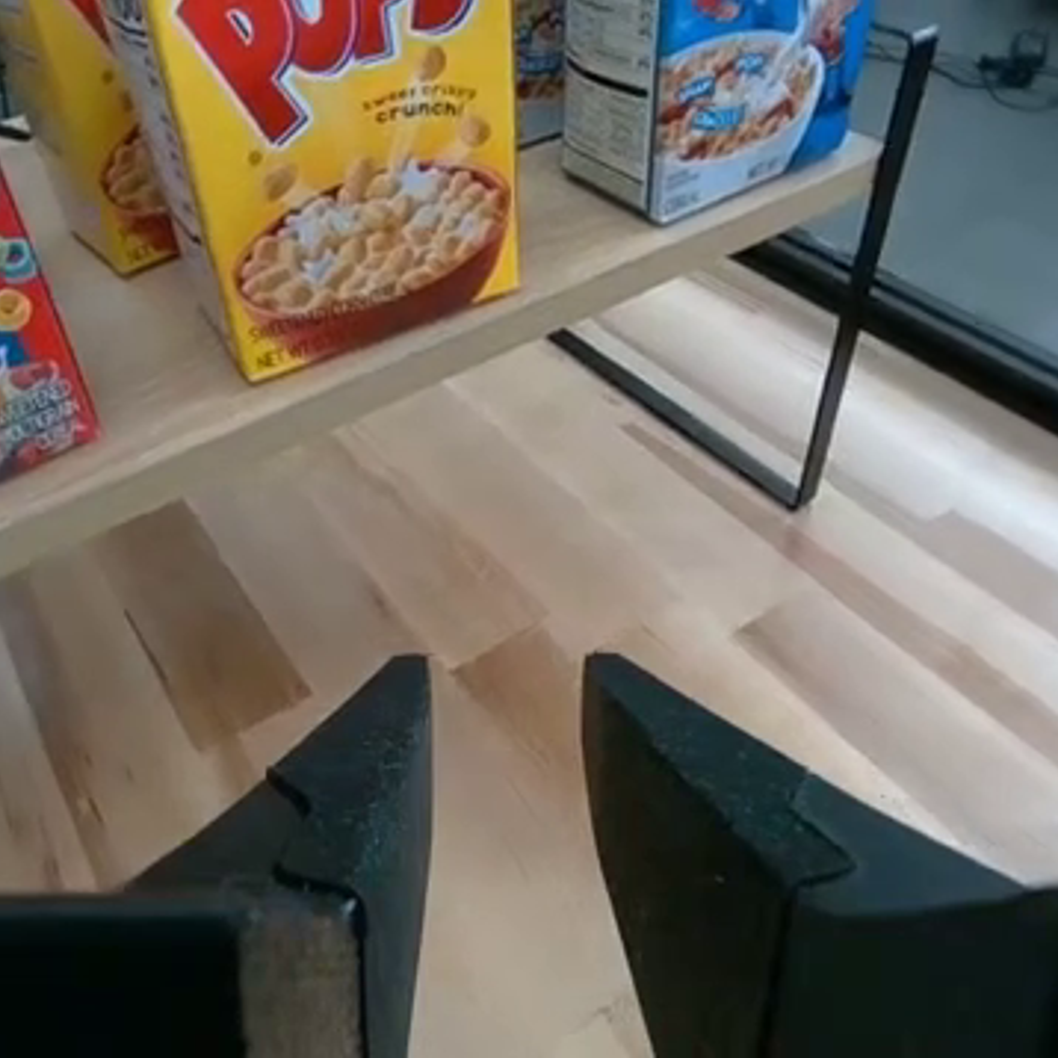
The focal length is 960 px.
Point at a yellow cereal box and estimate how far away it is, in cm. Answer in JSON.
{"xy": [326, 110], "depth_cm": 18.9}
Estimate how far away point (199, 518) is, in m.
0.41
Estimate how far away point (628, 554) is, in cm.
37.7
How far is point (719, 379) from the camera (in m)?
0.45
